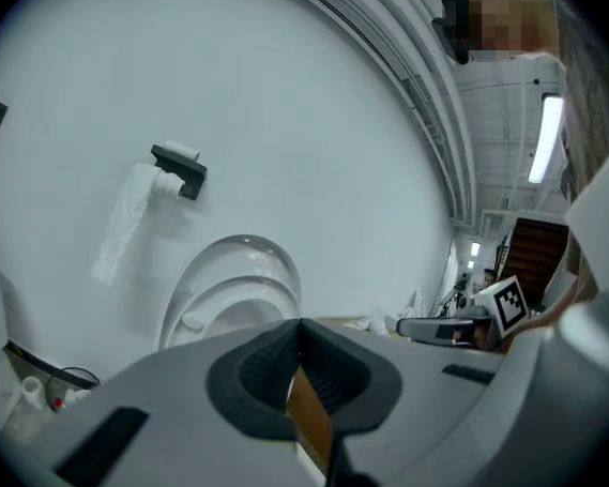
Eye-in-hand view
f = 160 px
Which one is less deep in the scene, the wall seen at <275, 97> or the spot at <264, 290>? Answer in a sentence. Comparing the wall seen at <275, 97> with the spot at <264, 290>, the nearer to the camera is the spot at <264, 290>.
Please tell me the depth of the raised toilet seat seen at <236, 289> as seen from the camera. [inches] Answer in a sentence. The raised toilet seat seen at <236, 289> appears at a camera distance of 11.7 inches.
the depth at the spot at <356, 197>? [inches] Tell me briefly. The camera depth at the spot at <356, 197> is 34.4 inches.
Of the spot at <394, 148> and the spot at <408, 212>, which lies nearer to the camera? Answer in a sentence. Comparing the spot at <394, 148> and the spot at <408, 212>, the smaller distance from the camera belongs to the spot at <394, 148>.
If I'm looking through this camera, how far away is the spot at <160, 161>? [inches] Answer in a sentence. Relative to the camera, the spot at <160, 161> sits at a depth of 12.9 inches.
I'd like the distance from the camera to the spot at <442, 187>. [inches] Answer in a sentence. The camera is separated from the spot at <442, 187> by 81.3 inches.
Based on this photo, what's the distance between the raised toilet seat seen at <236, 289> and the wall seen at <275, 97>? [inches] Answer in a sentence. As the crow flies, the raised toilet seat seen at <236, 289> to the wall seen at <275, 97> is 28.9 inches.
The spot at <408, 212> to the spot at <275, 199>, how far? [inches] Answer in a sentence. The real-world distance between the spot at <408, 212> and the spot at <275, 199> is approximately 49.8 inches.
